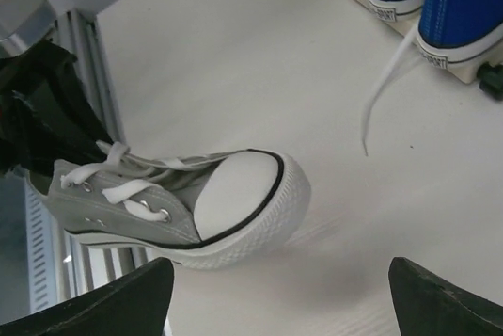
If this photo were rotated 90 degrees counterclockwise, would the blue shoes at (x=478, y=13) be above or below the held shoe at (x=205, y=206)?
above

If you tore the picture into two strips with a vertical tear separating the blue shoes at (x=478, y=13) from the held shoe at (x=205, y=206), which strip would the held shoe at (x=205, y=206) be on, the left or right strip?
left

